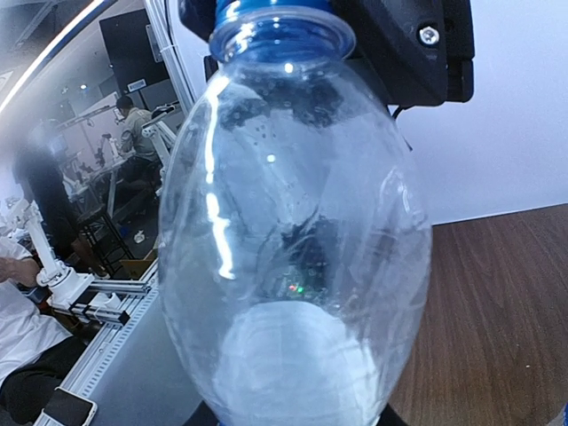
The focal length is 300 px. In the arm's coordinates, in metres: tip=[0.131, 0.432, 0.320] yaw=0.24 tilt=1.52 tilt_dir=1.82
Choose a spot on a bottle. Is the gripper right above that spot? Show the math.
Bottle: at (295, 225)
Where the gripper would land: (293, 372)
Offset right in the image ≈ 0.018 m
Offset up in the image ≈ -0.013 m, after correcting for the viewing angle (in raw pixels, the point is above the landing spot)
Image right, in the arm's axes = (cos(yaw), sin(yaw)) = (cos(0.24), sin(0.24)) = (0.971, 0.238)
Image up, in the arm's axes = (-sin(yaw), cos(yaw)) = (-0.238, 0.971)
Move = offset right * image right + offset up * image up = 0.018 * (0.971, 0.238) + (-0.013) * (-0.238, 0.971) = (0.021, -0.008) m
New position = tip + move = (0.131, 0.432) + (0.021, -0.008) = (0.152, 0.424) m
Distance to move = sqrt(0.021^2 + (-0.008)^2) = 0.022 m
Lined up (within 0.02 m)? 0.022 >= 0.02, so no
